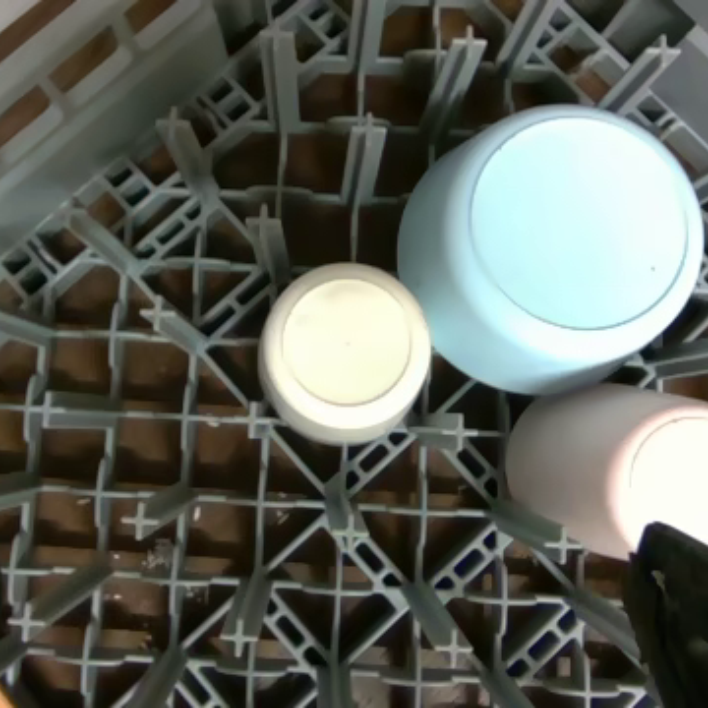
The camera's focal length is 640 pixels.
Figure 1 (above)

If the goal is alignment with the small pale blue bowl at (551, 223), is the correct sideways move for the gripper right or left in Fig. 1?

right

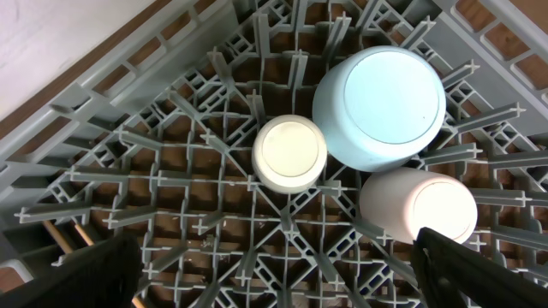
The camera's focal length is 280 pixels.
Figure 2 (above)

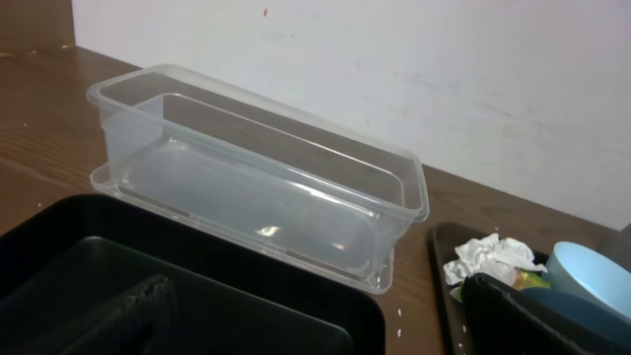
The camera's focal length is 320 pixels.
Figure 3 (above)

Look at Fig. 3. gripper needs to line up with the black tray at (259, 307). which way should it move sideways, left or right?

left

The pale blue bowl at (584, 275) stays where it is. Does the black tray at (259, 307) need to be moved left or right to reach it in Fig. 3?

right

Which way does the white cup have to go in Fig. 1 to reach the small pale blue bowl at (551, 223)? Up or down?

up

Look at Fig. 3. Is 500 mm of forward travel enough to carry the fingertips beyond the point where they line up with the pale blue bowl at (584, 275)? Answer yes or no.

yes

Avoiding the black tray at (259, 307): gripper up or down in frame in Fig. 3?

up

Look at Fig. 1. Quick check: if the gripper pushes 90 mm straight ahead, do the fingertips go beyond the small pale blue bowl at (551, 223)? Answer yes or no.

no

